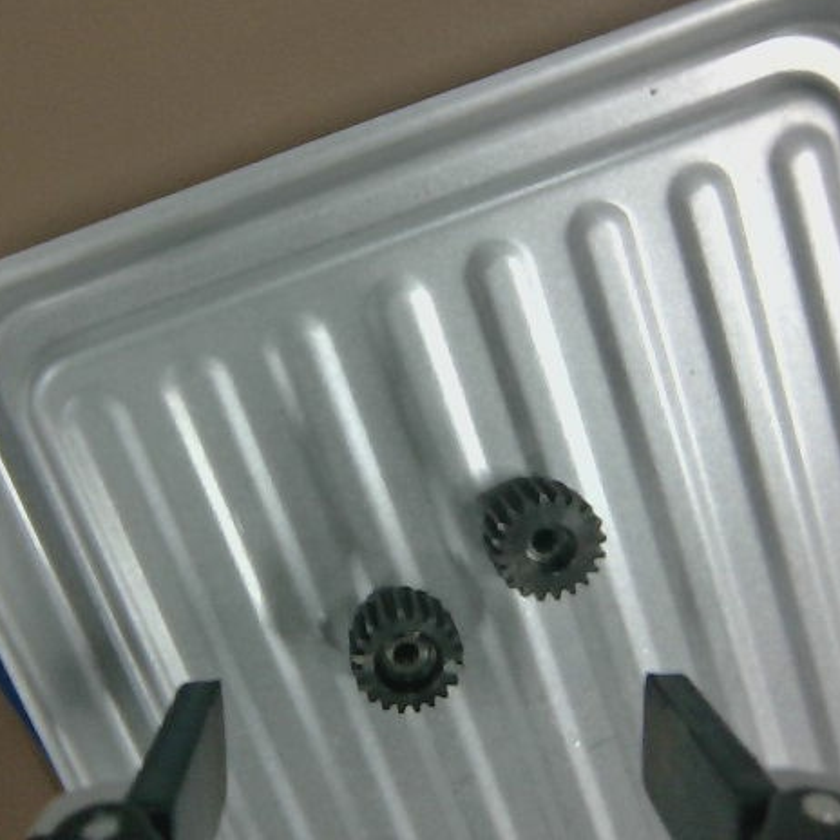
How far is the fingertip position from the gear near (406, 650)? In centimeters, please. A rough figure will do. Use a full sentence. Measured at the fingertips, my distance to the gear near (406, 650) is 1 cm.
